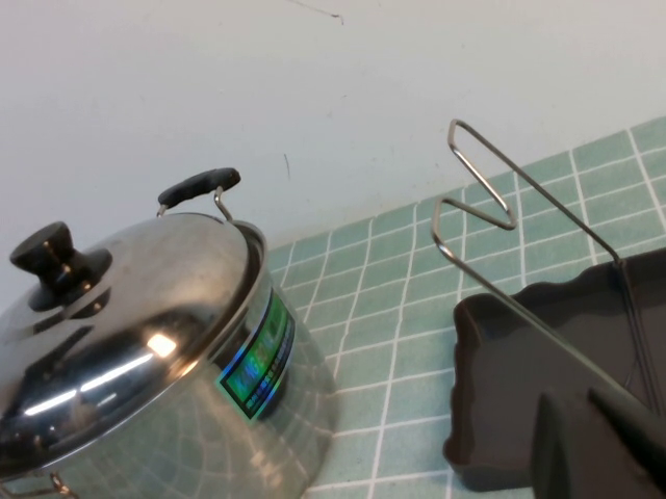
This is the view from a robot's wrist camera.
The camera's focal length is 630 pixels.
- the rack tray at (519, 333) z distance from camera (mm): 427
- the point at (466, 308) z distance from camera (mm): 446
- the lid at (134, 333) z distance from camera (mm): 323
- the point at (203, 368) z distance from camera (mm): 324
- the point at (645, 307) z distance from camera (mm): 395
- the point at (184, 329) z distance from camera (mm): 328
